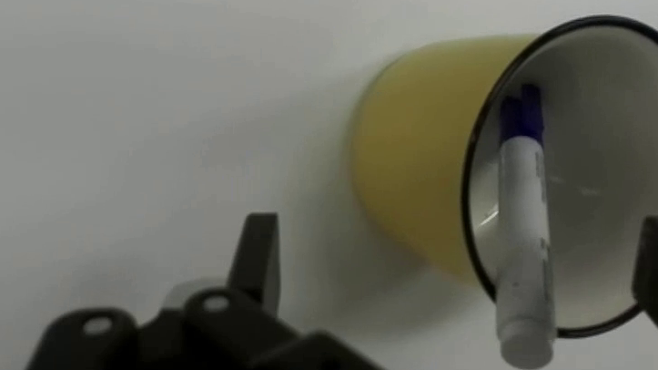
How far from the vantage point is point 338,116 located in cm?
24.5

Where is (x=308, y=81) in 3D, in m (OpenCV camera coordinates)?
(-0.008, -0.037, 0.238)

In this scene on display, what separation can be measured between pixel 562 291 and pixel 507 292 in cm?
4.1

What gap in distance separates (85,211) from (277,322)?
125mm

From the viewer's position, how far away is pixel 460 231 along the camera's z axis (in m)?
0.182

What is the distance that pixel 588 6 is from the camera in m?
0.283

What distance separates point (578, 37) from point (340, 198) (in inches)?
3.97

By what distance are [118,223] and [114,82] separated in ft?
0.151

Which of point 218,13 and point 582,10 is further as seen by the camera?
point 582,10

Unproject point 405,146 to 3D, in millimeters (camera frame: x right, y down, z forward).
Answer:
(24, -12, 210)

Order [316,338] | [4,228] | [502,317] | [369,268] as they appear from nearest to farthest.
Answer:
[316,338] < [502,317] < [4,228] < [369,268]

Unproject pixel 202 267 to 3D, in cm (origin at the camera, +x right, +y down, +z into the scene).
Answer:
(-4.4, 2.9, 23.4)

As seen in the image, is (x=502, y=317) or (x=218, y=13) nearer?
(x=502, y=317)

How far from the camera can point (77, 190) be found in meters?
0.214

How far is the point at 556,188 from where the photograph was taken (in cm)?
24.9

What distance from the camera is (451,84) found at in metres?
0.195

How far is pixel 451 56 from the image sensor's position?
21.2 centimetres

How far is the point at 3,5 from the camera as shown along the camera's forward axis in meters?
0.197

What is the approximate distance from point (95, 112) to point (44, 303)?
0.206 ft

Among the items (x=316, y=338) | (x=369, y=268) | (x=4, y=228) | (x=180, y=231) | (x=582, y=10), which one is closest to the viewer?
(x=316, y=338)

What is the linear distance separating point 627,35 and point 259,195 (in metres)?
0.129

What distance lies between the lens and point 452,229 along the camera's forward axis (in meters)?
0.186

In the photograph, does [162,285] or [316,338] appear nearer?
[316,338]
